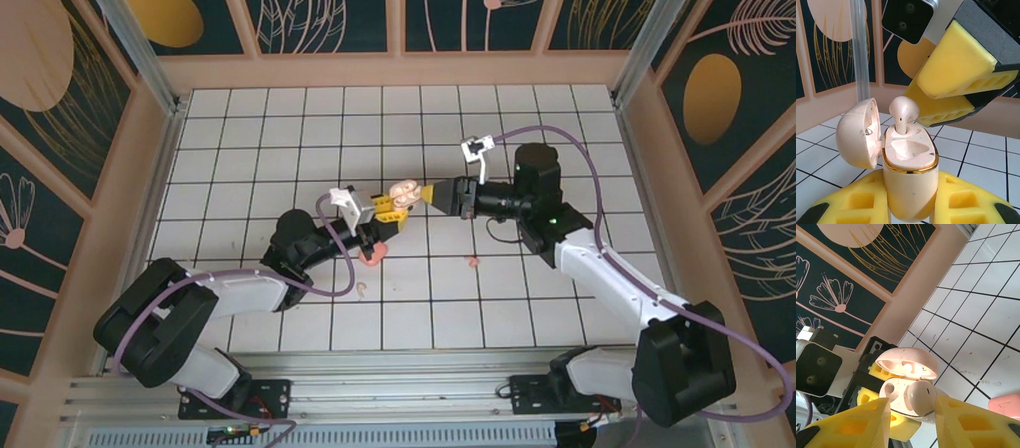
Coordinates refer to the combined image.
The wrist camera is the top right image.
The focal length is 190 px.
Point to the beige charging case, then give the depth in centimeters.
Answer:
[911,181], 6.5 centimeters

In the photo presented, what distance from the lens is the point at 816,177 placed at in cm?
41.7

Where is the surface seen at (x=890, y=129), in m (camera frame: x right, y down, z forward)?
(-0.008, 0.009, 0.090)

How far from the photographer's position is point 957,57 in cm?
9.9

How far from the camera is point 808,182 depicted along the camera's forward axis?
1.306ft

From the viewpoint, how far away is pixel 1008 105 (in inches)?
24.79

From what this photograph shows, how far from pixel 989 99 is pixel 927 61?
0.08m

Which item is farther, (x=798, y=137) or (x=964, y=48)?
(x=798, y=137)

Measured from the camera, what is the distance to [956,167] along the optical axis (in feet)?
1.49

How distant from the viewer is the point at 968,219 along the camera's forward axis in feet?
0.19

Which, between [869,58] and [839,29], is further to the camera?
[869,58]

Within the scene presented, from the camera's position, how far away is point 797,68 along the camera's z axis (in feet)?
1.85

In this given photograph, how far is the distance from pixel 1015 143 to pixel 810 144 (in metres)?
0.60

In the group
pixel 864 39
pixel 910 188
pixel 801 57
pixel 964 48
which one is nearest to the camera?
pixel 910 188

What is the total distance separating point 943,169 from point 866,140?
39.2 centimetres

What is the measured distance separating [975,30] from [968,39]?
11 mm

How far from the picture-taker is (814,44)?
0.61 meters

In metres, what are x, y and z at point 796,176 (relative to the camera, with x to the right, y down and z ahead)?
(-0.249, 0.144, 0.415)

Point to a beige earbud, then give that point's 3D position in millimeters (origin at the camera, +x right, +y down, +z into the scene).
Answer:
(903, 110), at (-2, -1, 89)
